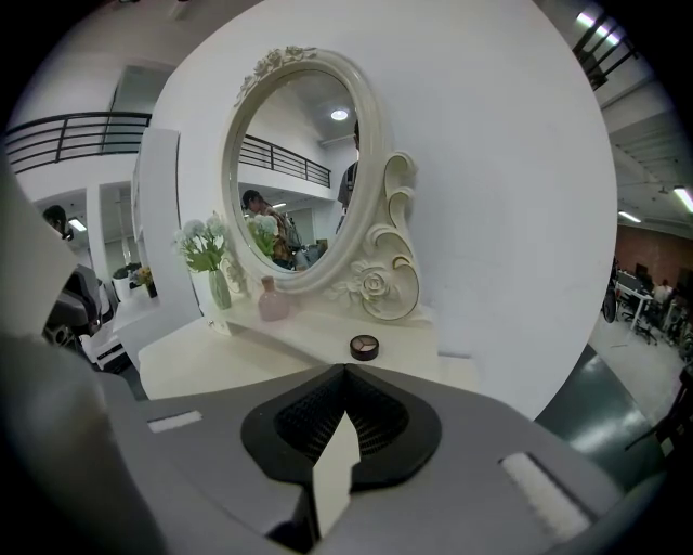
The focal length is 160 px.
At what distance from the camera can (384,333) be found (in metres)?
0.317

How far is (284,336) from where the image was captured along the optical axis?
323 millimetres

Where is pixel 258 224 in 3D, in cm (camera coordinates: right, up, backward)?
(-32.4, 20.0, -53.3)

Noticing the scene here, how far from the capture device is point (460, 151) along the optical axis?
0.202 metres

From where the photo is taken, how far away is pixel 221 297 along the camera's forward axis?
0.434 metres

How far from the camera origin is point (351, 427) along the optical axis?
0.706 ft

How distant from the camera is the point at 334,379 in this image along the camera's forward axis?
0.095m

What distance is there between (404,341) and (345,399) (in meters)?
0.220

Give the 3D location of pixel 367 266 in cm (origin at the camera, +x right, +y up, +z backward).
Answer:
(4.0, 2.7, -31.7)

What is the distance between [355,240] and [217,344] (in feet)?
1.736

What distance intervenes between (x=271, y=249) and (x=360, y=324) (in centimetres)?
45.8

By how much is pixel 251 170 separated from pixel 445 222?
4732 millimetres

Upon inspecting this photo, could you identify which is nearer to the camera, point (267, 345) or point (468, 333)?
point (468, 333)

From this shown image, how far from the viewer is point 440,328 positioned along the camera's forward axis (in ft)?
1.125

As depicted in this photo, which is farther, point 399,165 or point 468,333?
point 468,333

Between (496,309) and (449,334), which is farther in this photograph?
(449,334)

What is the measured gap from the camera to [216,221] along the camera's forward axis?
1.219 feet

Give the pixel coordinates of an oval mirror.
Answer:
(298, 163)
